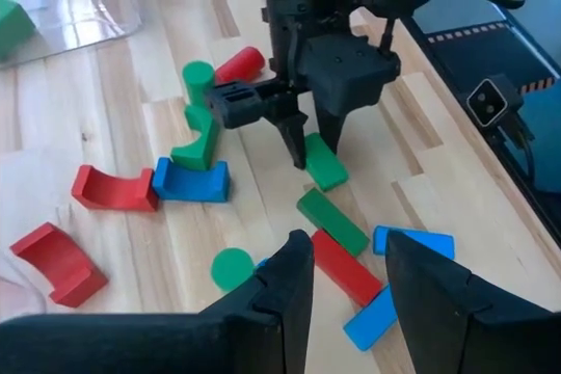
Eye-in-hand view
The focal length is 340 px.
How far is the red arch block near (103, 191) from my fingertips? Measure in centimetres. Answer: 27.4 cm
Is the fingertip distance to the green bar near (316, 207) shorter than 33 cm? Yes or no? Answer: Yes
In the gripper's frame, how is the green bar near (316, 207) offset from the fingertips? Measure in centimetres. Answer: 1.3 cm left, then 6.8 cm down, then 19.7 cm forward
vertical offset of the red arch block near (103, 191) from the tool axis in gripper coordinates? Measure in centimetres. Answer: 4.7 cm down
